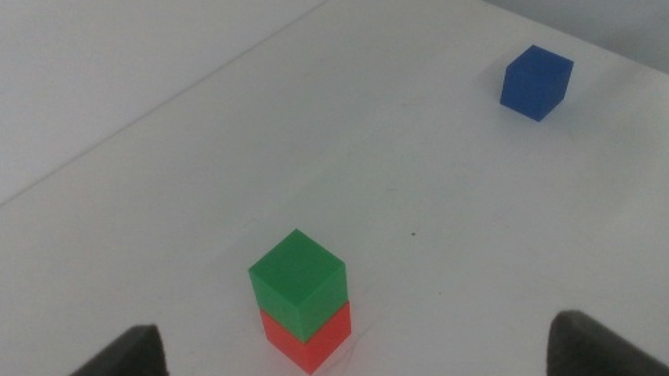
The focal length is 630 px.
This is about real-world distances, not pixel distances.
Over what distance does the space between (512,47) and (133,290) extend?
535 millimetres

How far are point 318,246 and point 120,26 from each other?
1.174 ft

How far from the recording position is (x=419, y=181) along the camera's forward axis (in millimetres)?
656

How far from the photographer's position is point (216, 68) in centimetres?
78.9

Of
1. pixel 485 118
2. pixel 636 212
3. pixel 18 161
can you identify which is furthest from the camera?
pixel 485 118

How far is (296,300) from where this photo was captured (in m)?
0.433

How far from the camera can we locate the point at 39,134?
64.7 cm

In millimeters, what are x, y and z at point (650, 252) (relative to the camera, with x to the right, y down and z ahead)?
(286, 58, 566)

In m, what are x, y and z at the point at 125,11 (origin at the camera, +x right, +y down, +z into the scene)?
(-0.216, -0.181, 0.656)

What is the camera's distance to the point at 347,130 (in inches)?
28.67

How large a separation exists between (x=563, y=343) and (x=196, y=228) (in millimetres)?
576

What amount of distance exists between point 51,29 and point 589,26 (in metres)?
0.686

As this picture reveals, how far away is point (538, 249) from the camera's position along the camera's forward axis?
579mm

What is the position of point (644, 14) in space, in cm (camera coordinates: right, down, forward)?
(39.9, -22.3, 81.3)

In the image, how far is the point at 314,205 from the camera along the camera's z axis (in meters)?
0.656

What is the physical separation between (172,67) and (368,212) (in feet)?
0.951

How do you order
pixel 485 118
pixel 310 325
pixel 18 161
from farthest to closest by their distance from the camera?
pixel 485 118 → pixel 18 161 → pixel 310 325

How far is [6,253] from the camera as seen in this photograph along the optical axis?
0.643 m

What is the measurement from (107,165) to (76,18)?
0.172m

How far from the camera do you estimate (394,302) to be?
0.559 meters

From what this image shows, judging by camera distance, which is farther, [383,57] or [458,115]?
[383,57]

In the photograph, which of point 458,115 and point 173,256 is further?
point 458,115

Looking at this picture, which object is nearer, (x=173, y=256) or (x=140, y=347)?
(x=140, y=347)
